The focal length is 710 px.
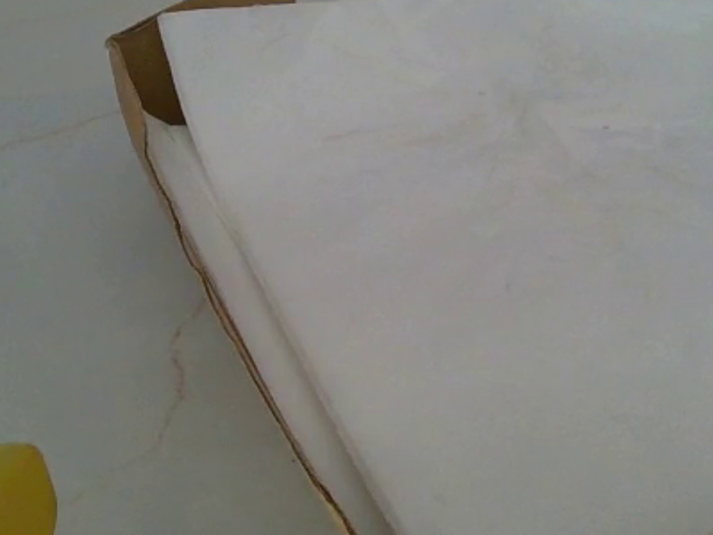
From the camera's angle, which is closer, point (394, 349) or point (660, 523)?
point (660, 523)

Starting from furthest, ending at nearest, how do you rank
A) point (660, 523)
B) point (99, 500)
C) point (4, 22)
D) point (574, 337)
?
1. point (4, 22)
2. point (99, 500)
3. point (574, 337)
4. point (660, 523)

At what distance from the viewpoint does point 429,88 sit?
0.211m

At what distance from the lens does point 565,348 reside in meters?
0.154

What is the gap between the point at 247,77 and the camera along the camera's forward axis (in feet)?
0.691

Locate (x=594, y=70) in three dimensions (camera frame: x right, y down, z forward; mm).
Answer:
(69, -57, 198)

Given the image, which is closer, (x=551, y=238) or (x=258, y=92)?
(x=551, y=238)

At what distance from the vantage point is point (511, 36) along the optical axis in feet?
0.701

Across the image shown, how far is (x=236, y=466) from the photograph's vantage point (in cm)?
17.7

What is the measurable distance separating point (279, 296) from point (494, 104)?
0.086m

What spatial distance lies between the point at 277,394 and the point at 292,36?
120 mm

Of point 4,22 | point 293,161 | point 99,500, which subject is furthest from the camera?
point 4,22

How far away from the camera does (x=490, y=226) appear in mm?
177

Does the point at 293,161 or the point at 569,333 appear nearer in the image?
the point at 569,333

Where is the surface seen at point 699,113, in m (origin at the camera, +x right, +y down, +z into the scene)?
(0.093, -0.042, 0.184)

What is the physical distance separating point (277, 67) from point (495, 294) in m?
0.102

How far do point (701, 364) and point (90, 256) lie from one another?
0.591 ft

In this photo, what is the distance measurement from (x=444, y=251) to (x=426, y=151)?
36mm

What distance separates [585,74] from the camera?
0.650 feet

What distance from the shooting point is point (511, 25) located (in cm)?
21.7

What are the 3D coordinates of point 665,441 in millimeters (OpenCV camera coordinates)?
(61, 34, 138)

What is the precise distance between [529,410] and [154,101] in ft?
0.480

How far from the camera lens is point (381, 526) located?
0.135 metres
